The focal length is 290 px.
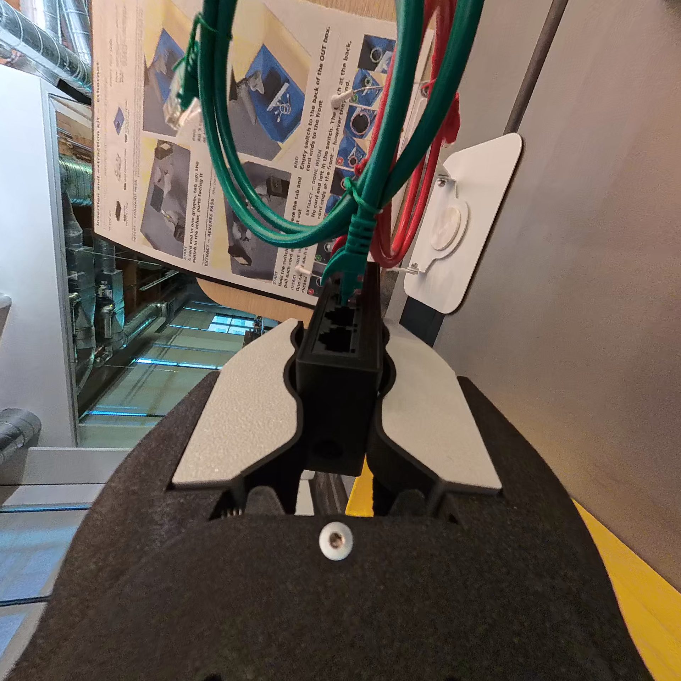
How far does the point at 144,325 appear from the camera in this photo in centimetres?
497.4

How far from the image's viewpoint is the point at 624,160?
0.760ft

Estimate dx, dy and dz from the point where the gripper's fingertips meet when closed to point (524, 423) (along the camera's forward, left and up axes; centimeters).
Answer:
(13.7, -18.1, -9.0)

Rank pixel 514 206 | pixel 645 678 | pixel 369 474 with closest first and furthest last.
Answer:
1. pixel 645 678
2. pixel 514 206
3. pixel 369 474

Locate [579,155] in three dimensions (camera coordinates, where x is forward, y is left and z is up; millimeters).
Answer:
(266, -223, 172)

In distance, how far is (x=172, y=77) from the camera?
12.28 inches

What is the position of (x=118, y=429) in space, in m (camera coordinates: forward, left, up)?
(2.992, 2.327, -0.934)

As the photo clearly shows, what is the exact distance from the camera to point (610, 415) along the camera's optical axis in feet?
0.714

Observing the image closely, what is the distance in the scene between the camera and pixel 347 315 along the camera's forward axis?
10.4cm

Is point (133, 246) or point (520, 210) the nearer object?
point (520, 210)

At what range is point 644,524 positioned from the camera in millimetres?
192

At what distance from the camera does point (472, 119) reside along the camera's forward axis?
41.8 cm

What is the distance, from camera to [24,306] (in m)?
2.222

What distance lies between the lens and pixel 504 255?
331mm

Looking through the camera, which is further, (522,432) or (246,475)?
(522,432)

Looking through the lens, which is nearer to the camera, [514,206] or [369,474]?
[514,206]

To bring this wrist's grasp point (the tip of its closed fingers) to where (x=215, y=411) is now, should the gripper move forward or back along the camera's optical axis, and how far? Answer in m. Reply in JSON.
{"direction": "back", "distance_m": 0.066}

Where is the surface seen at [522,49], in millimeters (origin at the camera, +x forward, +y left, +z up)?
(347, -222, 354)

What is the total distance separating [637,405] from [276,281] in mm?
350

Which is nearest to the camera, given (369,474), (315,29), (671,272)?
(671,272)

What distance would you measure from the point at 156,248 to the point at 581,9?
20.87 inches

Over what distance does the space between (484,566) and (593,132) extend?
368mm

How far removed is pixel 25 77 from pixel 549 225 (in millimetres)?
3044

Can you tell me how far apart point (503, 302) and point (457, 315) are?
74mm

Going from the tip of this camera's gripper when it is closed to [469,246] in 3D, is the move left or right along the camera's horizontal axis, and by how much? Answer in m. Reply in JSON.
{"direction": "right", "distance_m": 0.172}

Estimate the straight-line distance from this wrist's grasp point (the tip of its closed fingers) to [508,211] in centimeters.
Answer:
31.0

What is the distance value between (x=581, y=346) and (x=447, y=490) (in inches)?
10.15
